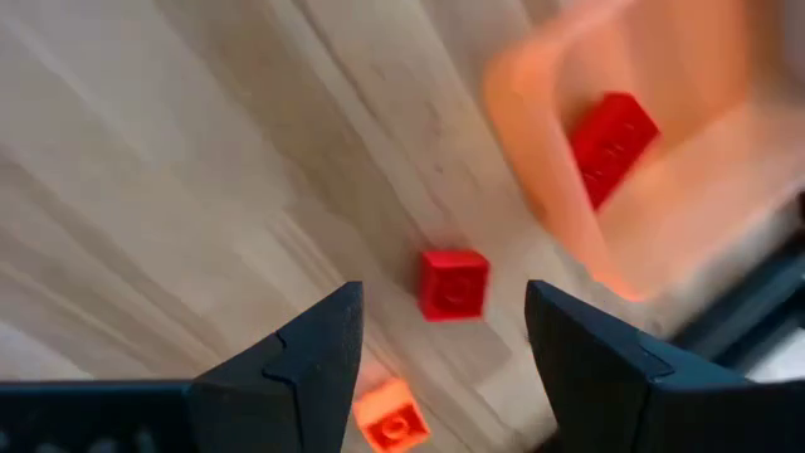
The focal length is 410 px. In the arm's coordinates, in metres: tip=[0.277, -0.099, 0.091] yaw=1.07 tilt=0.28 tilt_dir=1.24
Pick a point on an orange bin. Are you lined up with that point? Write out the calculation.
Orange bin: pixel (654, 164)
Spot straight below the gripper: (374, 203)
Error right in the image ~ 0.177 m
Error up in the image ~ 0.012 m
Image right, in the arm's axes = (cos(yaw), sin(yaw)) = (cos(1.07), sin(1.07)) = (0.480, 0.877)
Image up, in the arm's axes = (-sin(yaw), cos(yaw)) = (-0.877, 0.480)
Move = error right * image right + error up * image up = 0.177 * (0.480, 0.877) + 0.012 * (-0.877, 0.480) = (0.074, 0.161) m
Target = tip + move = (0.277, -0.099) + (0.074, 0.161) = (0.351, 0.062) m
Length of the move = sqrt(0.074**2 + 0.161**2) = 0.177 m
Lined up (within 0.02 m)? 0.177 >= 0.02, so no
